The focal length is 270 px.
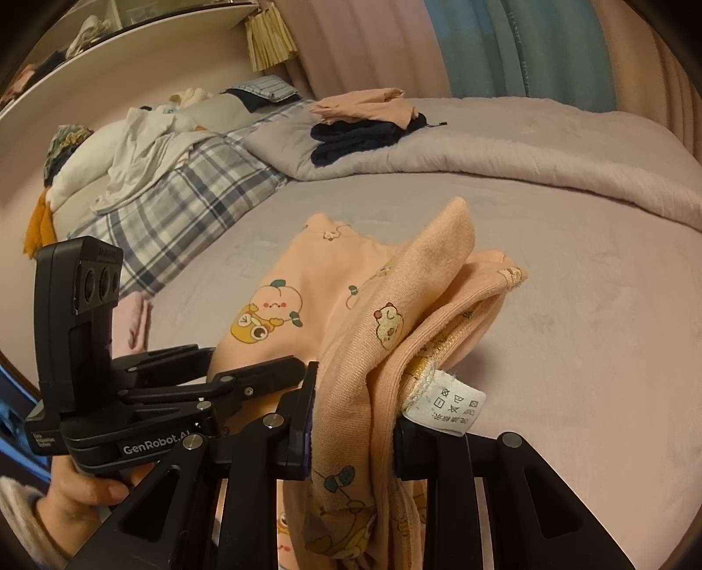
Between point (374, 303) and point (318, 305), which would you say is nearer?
point (374, 303)

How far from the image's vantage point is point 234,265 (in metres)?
0.511

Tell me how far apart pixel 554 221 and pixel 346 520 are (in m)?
0.467

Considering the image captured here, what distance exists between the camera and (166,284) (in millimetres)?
567

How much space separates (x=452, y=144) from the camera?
0.485 meters

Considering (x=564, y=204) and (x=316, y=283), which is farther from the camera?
(x=564, y=204)

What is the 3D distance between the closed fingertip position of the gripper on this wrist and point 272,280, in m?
0.093

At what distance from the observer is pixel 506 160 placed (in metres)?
0.423

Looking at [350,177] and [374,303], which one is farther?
[350,177]

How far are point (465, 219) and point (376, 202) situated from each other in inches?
17.65

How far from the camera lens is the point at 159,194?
0.555 meters

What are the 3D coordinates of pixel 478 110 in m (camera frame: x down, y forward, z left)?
(-0.663, 0.696, -0.435)

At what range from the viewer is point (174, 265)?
1.897 feet

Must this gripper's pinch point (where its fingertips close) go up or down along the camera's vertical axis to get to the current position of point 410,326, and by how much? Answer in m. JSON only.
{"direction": "up", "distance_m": 0.028}

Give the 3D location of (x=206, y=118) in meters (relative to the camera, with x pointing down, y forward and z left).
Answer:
(-0.703, 0.757, 0.559)

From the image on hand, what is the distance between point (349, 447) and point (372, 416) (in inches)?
0.49

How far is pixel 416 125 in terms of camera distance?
1.896ft

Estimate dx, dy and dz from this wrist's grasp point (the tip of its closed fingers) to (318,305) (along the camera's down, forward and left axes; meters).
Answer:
(-0.034, 0.052, 0.024)

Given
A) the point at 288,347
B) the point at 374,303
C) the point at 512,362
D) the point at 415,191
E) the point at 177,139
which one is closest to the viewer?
the point at 374,303

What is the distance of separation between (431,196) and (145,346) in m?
0.634

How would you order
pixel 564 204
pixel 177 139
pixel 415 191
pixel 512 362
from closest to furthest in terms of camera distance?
pixel 512 362 → pixel 564 204 → pixel 415 191 → pixel 177 139

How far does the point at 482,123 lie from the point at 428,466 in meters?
0.850

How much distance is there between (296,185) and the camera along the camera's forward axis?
75.6cm

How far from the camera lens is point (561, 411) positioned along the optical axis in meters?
0.169

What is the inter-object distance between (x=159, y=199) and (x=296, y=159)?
1.354 ft

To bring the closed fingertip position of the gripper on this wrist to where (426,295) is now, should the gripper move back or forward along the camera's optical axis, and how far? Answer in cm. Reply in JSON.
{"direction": "back", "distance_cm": 3.3}

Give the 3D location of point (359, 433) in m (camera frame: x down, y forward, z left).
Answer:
(0.041, 0.078, -0.002)
